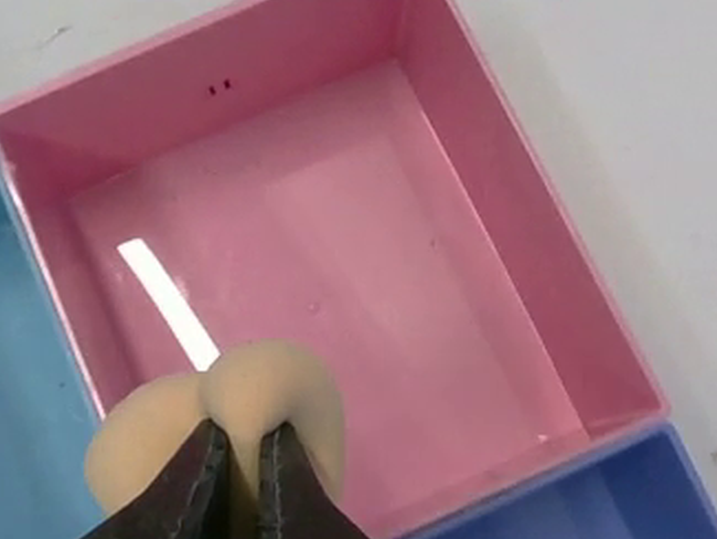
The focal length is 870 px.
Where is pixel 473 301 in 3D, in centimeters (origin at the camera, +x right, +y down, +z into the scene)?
(4.1, 1.2, 32.3)

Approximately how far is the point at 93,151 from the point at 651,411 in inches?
7.95

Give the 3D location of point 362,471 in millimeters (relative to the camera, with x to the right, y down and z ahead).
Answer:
(1, 72, 305)

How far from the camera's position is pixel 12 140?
0.270m

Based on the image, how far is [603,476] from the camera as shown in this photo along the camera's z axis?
0.307 meters

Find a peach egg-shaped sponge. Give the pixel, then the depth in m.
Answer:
[263, 383], 0.140 m

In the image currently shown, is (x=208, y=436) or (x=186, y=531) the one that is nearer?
(x=186, y=531)

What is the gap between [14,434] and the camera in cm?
30.3

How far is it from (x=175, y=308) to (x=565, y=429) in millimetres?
148

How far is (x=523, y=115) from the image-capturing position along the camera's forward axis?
346 mm

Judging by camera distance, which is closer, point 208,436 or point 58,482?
point 208,436

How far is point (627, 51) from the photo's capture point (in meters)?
0.353

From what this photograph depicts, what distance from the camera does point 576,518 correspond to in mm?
304

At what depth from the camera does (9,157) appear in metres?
0.264

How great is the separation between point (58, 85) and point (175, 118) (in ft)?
0.183

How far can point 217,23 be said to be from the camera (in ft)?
0.883

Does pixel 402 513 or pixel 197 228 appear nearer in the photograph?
pixel 402 513

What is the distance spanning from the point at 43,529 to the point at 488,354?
172 mm
